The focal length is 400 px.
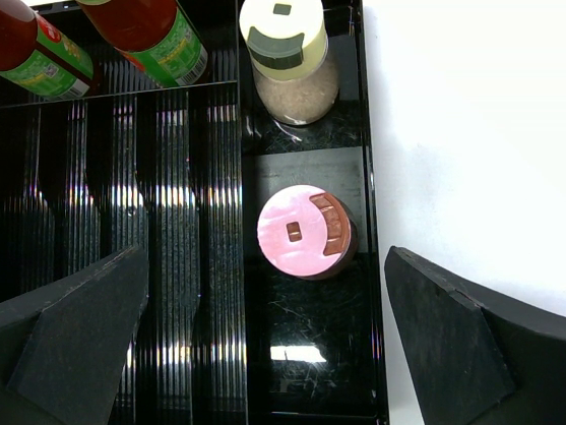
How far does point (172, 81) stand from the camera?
29.6 centimetres

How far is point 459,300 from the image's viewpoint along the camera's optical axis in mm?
94

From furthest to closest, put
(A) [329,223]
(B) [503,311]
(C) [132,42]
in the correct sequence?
(C) [132,42] > (A) [329,223] > (B) [503,311]

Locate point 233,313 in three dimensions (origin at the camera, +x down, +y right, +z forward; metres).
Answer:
(0.078, -0.039, 0.311)

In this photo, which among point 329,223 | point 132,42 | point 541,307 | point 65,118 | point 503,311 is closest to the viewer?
point 503,311

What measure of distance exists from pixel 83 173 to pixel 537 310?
33.2cm

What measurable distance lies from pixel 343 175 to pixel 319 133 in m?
0.04

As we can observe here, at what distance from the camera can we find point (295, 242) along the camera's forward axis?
203mm

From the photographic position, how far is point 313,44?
0.711ft

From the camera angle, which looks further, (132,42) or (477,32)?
(477,32)

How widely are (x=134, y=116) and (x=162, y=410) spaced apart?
234 millimetres

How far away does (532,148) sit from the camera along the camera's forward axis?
0.969 feet

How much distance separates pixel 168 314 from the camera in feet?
1.03

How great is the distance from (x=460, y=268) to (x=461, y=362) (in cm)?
22.0

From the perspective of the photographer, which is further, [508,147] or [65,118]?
[65,118]

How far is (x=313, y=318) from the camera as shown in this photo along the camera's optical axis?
0.990 feet

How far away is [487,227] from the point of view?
29.5 centimetres

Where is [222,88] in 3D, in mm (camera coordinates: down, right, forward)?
(-91, -45, 291)

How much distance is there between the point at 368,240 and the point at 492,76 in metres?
0.15

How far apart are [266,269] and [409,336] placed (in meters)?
0.19

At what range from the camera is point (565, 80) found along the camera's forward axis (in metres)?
0.30

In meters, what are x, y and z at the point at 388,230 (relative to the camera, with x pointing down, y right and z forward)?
(0.013, 0.079, 0.303)

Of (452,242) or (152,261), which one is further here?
(152,261)
